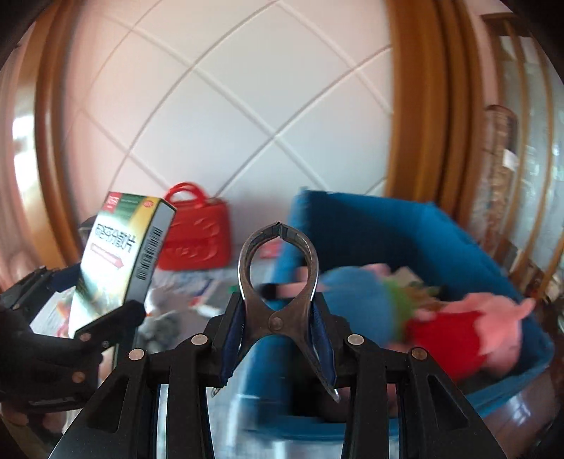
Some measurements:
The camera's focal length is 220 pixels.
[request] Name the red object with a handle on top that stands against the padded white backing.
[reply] It looks like a red handbag or a small red case.
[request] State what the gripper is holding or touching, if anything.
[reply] A pair of scissors, by the look of it.
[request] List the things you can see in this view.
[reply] There are black gripper fingers, a metal scissor-like tool, a box with a barcode, a red bag-like object, a blue bin of soft toys, assorted small items, and a white quilted backing with a wooden frame.
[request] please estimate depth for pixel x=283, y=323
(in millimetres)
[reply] 105 millimeters
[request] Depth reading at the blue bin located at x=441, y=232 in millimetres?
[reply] 439 millimeters
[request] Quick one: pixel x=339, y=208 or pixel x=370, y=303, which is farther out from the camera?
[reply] pixel x=339, y=208
